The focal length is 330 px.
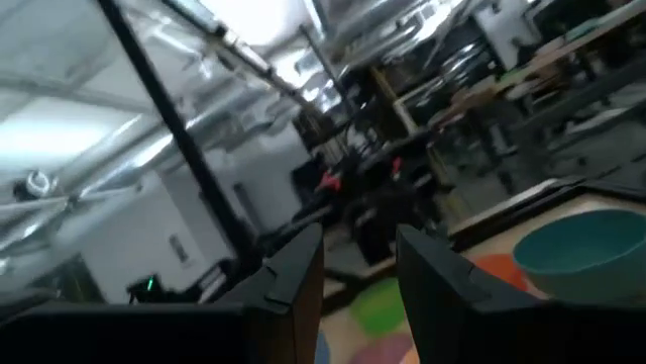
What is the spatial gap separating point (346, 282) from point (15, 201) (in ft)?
16.254

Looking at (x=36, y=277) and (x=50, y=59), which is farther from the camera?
(x=36, y=277)

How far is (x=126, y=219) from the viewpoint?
4.775 metres

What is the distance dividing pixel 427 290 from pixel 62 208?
5.899 metres

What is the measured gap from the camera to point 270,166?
4.433 m

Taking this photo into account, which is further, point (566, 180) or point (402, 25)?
point (402, 25)

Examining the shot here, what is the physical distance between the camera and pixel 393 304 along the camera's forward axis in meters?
0.609

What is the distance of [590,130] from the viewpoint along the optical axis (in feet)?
8.127

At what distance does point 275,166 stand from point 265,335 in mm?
4455

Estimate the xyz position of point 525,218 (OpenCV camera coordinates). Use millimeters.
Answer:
(449, 79, 728)

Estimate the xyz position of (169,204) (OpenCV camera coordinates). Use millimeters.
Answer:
(-2355, 315, 4906)

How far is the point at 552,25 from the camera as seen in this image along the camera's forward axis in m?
3.837

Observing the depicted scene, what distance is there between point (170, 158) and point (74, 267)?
201.0cm

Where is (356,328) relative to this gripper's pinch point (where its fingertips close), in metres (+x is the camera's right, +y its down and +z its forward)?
(0.052, 0.268, 0.539)

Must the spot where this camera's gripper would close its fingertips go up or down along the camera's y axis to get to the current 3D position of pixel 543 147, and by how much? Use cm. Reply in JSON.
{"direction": "up", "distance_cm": 30.6}

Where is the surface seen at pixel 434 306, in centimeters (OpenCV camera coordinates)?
(2.4, 2.7, 7.2)

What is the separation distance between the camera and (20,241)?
445.6cm

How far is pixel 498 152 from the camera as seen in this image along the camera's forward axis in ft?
10.519

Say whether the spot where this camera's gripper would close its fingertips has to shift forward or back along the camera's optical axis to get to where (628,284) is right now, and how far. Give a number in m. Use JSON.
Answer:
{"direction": "forward", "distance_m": 0.231}

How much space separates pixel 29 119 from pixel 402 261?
460.8 centimetres

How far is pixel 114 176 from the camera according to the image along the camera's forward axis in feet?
15.768

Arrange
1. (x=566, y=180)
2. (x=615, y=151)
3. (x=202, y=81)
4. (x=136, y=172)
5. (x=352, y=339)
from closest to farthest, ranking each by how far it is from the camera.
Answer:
(x=352, y=339) < (x=566, y=180) < (x=615, y=151) < (x=202, y=81) < (x=136, y=172)

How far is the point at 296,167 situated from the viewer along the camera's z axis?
449.4 cm

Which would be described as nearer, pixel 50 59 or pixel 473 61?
pixel 50 59

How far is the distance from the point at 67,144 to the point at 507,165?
4.961 meters

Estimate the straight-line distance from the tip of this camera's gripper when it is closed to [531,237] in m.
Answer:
0.471

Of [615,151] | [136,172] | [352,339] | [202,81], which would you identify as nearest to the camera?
[352,339]
